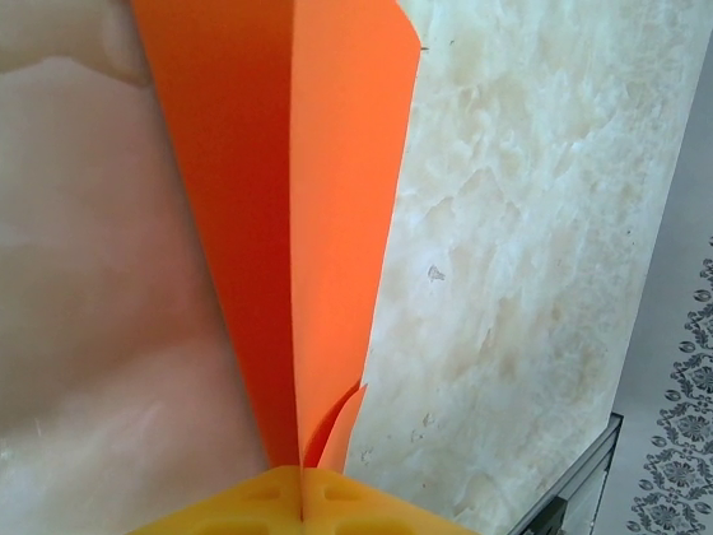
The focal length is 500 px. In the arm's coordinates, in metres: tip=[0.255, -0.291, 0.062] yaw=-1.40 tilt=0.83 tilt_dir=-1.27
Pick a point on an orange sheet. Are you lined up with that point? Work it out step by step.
Orange sheet: at (284, 94)
Spot straight below the gripper: (161, 401)
Gap right in the image ~ 0.022 m
Gap up in the image ~ 0.070 m
Image right, in the arm's axes = (cos(yaw), sin(yaw)) = (cos(-1.40), sin(-1.40)) = (0.170, -0.985)
Image up, in the arm's axes = (-sin(yaw), cos(yaw)) = (0.985, 0.170)
Move = gap right * image right + gap up * image up = 0.022 * (0.170, -0.985) + 0.070 * (0.985, 0.170) = (0.073, -0.010) m
Target = tip + move = (0.255, -0.291) + (0.073, -0.010) = (0.328, -0.301) m
Distance to move = sqrt(0.073**2 + (-0.010)**2) = 0.074 m
Lined up (within 0.02 m)? 0.074 >= 0.02, so no
